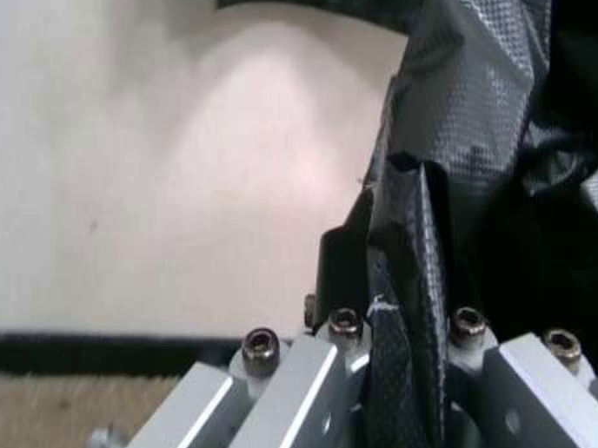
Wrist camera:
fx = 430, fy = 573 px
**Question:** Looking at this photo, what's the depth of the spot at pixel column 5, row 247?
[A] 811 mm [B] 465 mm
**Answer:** B

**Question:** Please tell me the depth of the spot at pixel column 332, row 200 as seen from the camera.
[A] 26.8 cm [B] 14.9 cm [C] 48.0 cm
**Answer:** C

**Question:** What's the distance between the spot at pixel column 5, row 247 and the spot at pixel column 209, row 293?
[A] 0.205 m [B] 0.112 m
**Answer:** A

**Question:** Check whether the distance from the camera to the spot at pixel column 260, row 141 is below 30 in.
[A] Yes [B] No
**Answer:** A

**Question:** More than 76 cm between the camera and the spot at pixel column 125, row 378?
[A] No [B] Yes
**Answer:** A

